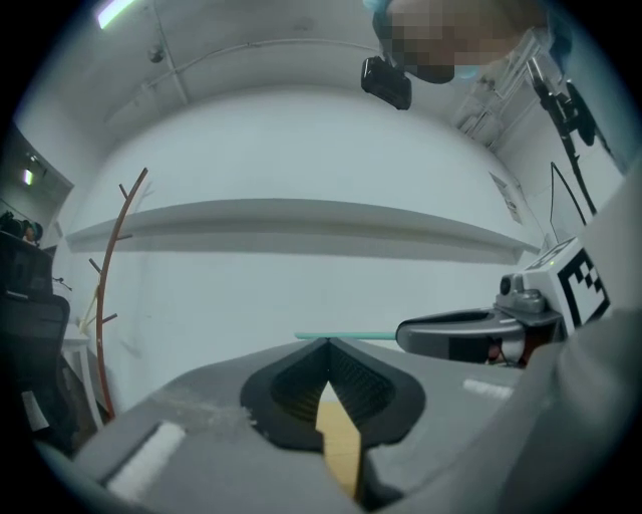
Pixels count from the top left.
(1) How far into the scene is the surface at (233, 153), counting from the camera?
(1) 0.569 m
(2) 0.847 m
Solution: 1
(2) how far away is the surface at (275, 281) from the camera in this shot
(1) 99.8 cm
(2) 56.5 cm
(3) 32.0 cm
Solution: 2
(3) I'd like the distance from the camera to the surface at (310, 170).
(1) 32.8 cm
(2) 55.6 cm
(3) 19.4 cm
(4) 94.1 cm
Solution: 2
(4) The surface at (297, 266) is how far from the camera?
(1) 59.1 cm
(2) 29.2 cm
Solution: 1
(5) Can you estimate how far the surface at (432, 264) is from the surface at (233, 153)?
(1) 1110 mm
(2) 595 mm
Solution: 1
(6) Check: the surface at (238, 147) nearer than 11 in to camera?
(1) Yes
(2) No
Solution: 2
